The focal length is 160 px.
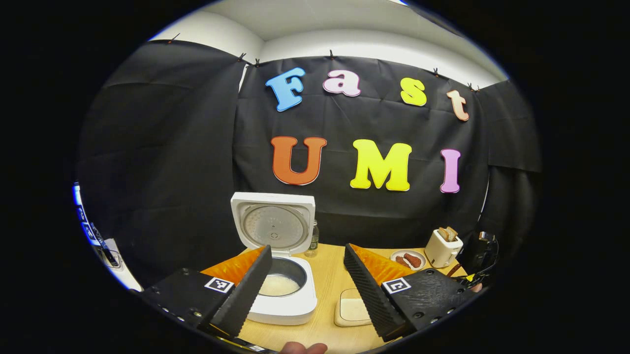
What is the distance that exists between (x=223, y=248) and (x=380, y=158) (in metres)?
1.146

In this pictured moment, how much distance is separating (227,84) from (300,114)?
563mm

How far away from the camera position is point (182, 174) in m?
0.588

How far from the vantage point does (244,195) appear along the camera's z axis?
0.400 meters

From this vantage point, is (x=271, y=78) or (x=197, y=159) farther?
(x=271, y=78)

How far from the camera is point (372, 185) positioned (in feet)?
2.715

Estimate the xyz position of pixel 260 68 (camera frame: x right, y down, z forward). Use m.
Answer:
(-0.397, -0.942, 0.835)

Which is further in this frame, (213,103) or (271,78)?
(271,78)

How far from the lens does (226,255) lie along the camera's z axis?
0.808m

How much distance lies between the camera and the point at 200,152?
2.216 feet

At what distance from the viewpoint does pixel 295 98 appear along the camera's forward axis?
0.847 meters

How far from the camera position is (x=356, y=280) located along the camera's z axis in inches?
3.91

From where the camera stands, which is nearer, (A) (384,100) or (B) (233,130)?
(A) (384,100)

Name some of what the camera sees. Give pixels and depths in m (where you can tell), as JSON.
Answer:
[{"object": "pot", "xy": [278, 284], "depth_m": 0.413}, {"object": "white rice cooker", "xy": [295, 305]}, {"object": "box", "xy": [353, 308]}]

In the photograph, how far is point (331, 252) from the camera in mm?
714

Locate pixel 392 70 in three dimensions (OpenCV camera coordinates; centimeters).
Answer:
(50.9, -81.1, 68.4)

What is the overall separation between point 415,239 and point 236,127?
1410 millimetres

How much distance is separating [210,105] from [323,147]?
734mm
